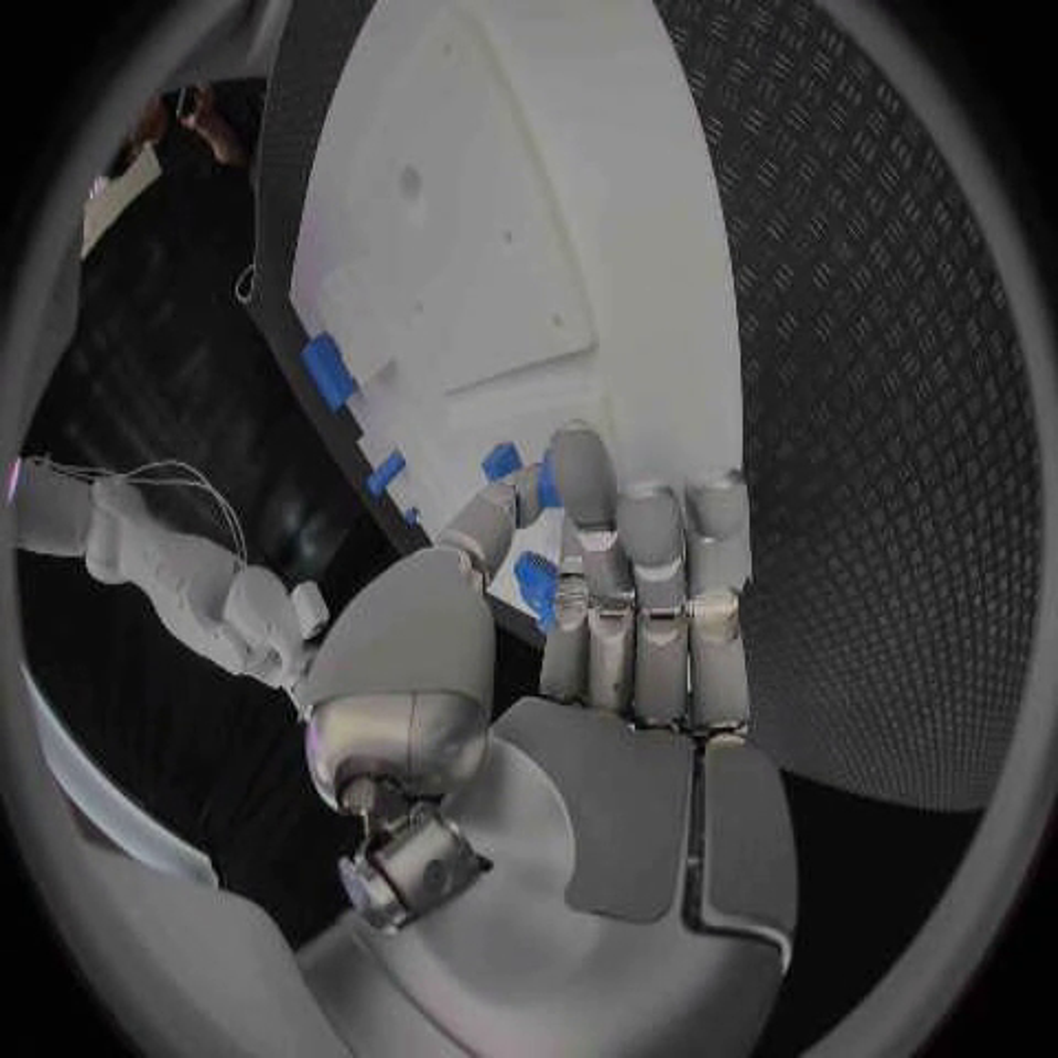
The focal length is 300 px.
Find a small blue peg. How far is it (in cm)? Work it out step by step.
Position in the image: (536, 583)
Edges: (535, 552), (535, 618)
Span in pixels = 618 - 552 = 66 px
Real span ~ 5.0 cm
Distance from the camera = focal length * real span / span in pixels = 300 * 5.0 / 66 = 22.7 cm
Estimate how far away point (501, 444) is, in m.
0.160
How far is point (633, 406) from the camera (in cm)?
11.1
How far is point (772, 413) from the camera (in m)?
0.082
